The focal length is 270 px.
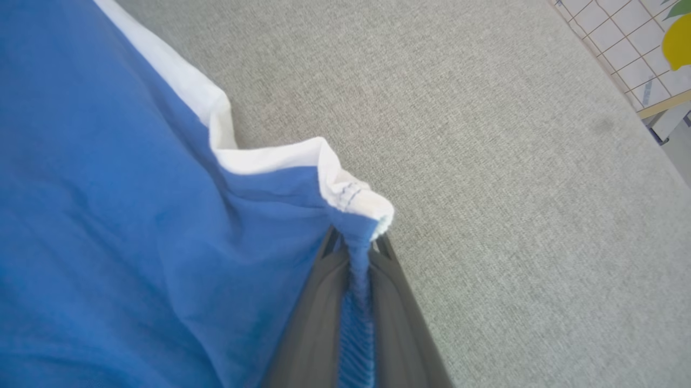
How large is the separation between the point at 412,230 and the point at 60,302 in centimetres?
15.1

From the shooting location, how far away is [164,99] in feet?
0.413

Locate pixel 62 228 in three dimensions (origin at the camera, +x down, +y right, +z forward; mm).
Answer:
(15, -116, 104)

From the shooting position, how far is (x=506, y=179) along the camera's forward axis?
5.86 inches

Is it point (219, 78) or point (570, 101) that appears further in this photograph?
point (570, 101)

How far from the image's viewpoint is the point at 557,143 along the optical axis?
0.523 feet

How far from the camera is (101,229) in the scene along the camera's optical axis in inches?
4.40

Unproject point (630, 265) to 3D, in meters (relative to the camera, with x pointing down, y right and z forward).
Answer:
(0.043, 0.168, 0.150)

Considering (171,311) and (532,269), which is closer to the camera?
(171,311)

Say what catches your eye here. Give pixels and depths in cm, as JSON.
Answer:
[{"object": "garment", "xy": [135, 215], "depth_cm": 10.9}, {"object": "tiled floor", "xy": [637, 49], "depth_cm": 47.9}]

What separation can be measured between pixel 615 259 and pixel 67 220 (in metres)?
0.276

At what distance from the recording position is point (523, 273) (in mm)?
139

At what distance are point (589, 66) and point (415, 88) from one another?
0.456ft

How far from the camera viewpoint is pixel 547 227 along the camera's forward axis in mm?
146

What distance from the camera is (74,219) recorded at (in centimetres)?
10.7

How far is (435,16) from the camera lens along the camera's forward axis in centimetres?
16.4

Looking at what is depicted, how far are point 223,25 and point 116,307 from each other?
14.7 centimetres

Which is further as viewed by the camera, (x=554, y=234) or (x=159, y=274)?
(x=554, y=234)
